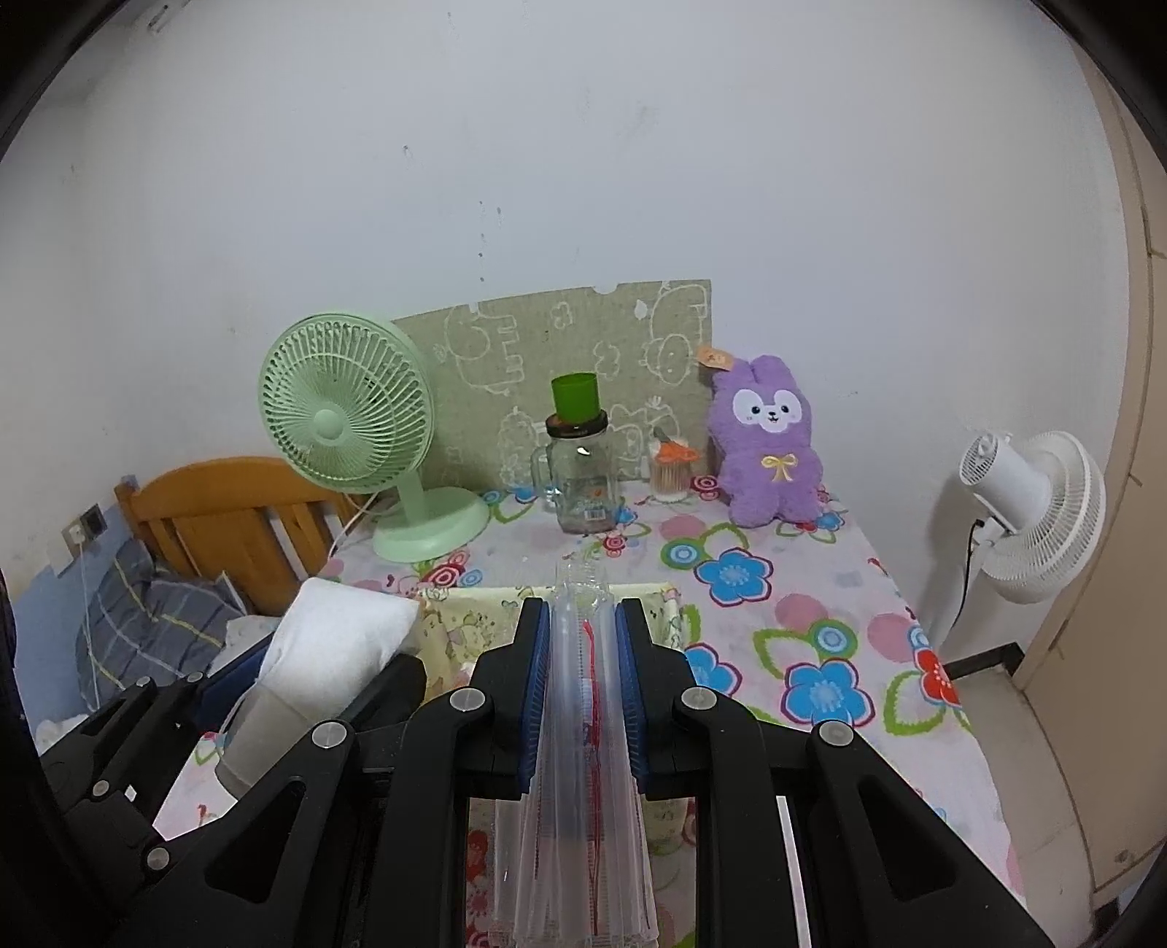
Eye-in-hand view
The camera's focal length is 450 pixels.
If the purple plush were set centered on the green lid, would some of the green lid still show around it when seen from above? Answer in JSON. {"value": "no"}
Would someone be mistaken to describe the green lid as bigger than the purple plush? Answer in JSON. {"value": "yes"}
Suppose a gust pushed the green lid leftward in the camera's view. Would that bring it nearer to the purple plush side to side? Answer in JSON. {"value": "no"}
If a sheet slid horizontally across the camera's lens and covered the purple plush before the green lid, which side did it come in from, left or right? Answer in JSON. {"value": "right"}
